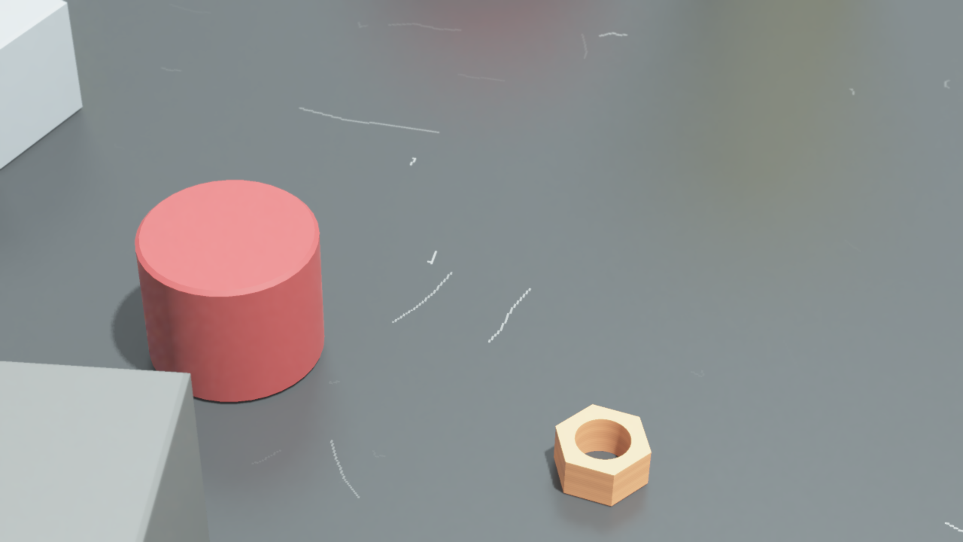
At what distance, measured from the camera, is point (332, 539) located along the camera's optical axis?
1.087ft

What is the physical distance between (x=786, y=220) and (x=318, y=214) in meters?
0.103

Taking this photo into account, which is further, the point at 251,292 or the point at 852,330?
the point at 852,330

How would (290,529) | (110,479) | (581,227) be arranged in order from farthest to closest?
(581,227) > (290,529) > (110,479)

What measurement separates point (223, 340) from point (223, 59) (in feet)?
0.399

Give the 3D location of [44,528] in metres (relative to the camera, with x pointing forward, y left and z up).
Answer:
(0.254, 0.060, -0.036)

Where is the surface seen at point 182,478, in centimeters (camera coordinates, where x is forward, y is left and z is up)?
(27.8, 4.5, -3.1)

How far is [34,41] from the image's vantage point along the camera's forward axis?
407 mm

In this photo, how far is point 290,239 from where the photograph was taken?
13.82 inches

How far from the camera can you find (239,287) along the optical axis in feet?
1.115

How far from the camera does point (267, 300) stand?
0.343 meters

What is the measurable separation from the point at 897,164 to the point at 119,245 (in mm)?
176

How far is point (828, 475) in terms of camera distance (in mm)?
346

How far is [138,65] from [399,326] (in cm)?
11.4

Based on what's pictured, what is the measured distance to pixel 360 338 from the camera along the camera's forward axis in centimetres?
37.2

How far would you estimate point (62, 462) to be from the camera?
0.264 meters

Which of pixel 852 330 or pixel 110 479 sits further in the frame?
pixel 852 330

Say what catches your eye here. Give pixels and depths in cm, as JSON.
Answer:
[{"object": "nut", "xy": [605, 437], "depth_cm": 34.7}]
